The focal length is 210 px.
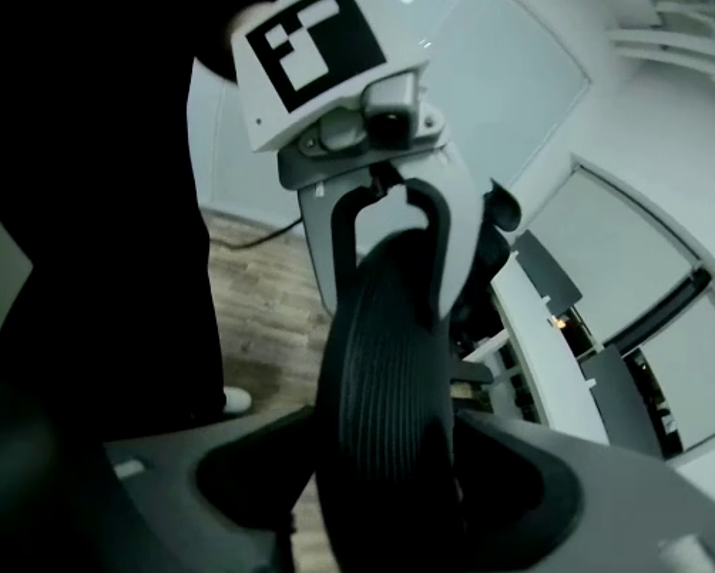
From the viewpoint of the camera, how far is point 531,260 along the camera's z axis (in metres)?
1.360

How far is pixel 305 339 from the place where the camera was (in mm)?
1271

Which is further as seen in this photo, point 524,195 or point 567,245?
point 524,195

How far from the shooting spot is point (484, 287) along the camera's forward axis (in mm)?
981

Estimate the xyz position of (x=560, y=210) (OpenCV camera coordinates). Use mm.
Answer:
(1689, -693, 1308)

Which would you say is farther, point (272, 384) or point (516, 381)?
point (516, 381)

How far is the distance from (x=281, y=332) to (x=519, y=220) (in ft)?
4.551

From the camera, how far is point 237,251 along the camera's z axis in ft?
5.044

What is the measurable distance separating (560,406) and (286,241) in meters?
2.070

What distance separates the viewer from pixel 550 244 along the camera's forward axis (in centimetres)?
136.3

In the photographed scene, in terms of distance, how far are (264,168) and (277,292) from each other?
984mm

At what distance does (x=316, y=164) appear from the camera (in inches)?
5.01

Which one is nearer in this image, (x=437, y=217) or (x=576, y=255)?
(x=437, y=217)

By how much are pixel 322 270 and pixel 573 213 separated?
2107 millimetres

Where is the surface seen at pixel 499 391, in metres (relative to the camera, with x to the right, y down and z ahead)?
(1.165, 0.870, 1.425)

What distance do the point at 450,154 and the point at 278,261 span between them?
1648mm

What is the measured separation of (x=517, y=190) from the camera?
147.3 cm

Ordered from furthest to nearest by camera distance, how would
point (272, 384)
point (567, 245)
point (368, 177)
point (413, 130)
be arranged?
point (567, 245)
point (272, 384)
point (368, 177)
point (413, 130)

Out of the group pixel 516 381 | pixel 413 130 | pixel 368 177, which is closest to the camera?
pixel 413 130

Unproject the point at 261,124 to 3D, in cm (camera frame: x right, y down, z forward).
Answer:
(-5.2, -8.5, 9.6)

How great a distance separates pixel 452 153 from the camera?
111 millimetres

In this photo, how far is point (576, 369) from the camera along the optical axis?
781 millimetres

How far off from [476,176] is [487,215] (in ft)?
2.743
